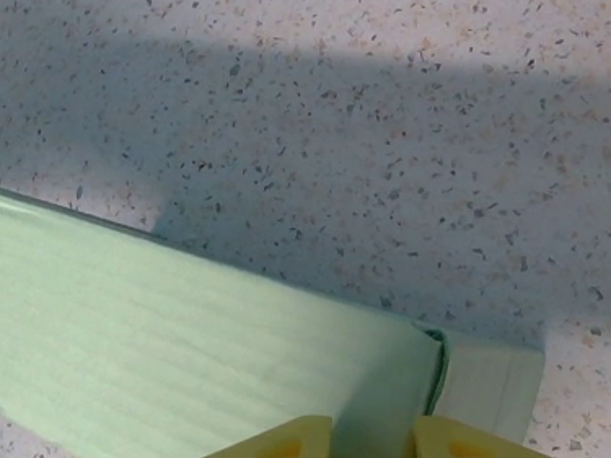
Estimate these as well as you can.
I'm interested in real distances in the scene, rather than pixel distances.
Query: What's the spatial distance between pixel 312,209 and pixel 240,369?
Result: 0.121 m.
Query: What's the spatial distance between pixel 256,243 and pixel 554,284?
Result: 0.103 m.
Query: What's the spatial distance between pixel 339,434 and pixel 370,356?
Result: 0.012 m.
